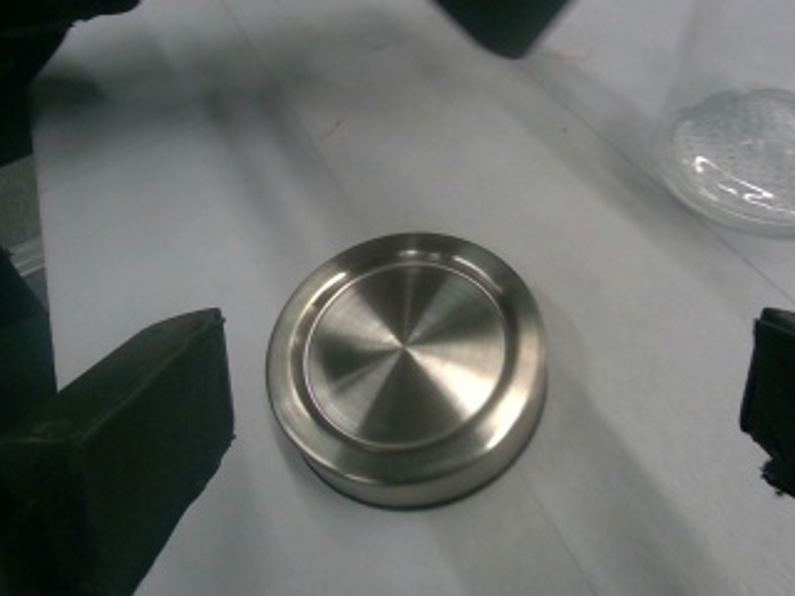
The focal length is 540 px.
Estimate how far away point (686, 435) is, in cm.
13.4
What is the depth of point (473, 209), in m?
0.18
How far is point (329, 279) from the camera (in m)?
0.15
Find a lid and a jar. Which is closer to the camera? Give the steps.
Lid: pixel (408, 366), depth ≈ 13.4 cm
Jar: pixel (781, 150), depth ≈ 18.3 cm
Compare the depths: 13.4 < 18.3
Answer: lid
